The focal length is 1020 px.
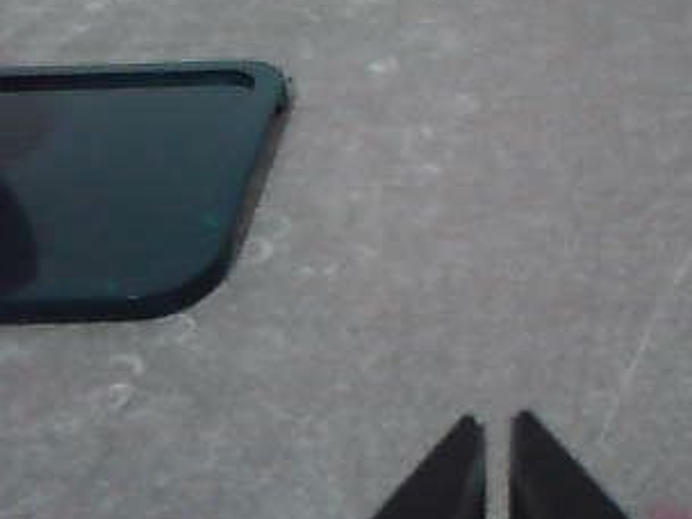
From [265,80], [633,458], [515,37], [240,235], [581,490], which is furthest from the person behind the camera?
[515,37]

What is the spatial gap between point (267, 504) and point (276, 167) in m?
0.162

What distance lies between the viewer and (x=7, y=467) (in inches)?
11.39

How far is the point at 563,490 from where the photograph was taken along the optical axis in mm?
100

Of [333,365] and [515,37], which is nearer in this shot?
[333,365]

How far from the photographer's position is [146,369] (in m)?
0.313

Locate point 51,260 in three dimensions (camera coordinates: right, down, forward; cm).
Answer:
(-9.4, 0.0, 35.2)

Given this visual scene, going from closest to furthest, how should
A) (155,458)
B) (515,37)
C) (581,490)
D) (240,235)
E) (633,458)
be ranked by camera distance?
(581,490)
(633,458)
(155,458)
(240,235)
(515,37)

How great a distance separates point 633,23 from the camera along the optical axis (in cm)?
46.8

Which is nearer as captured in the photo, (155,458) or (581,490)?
(581,490)

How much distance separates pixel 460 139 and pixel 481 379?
0.439 feet

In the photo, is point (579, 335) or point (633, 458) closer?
point (633, 458)

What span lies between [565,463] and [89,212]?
0.958ft

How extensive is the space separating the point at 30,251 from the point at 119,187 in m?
0.042

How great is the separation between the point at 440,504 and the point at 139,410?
21.2 centimetres

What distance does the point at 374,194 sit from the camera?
374mm

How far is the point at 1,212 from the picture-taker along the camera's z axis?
0.381m

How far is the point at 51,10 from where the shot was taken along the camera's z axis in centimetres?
53.7

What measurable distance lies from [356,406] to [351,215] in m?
0.095

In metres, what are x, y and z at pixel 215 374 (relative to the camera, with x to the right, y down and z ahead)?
(-0.037, 0.033, 0.308)

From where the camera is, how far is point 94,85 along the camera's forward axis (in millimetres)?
456

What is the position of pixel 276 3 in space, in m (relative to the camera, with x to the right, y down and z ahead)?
(-0.035, -0.129, 0.522)

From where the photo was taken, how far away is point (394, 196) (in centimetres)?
37.1
